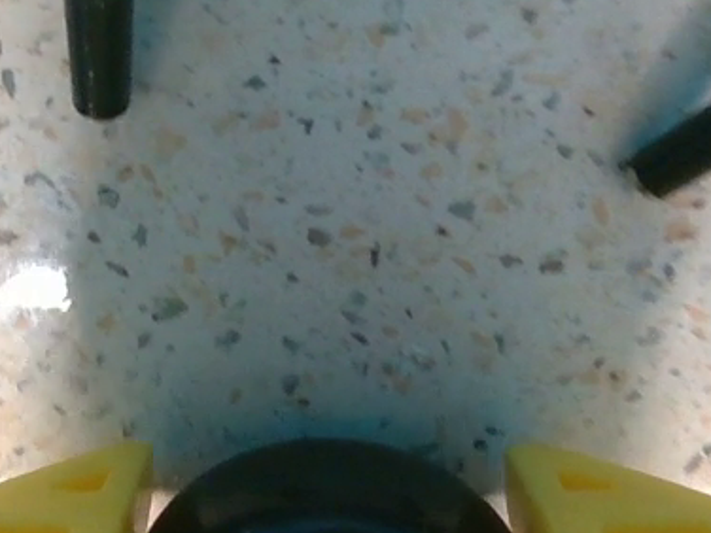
[request] Measure the straight-line distance from point x=140, y=441 to point x=133, y=384. Give it in centimetres. Leave out the unit.
[reply] 0.9
[request] Point x=452, y=50 or point x=57, y=456: which one is nearer the camera?
[reply] point x=452, y=50
[request] So how far away from us is point x=133, y=384 in this picture in centimetres? Leave out the unit.
[reply] 9.3
[request] How far are point x=377, y=369 and point x=267, y=326 from each other in centimetres? Leave out the unit.
[reply] 1.5
[request] i need the depth for point x=93, y=137
Give it in centimetres. Leave out the unit.
[reply] 7.9
[request] the camera and point x=377, y=369 less than 6.3 cm apart? (Y/N)
[reply] N
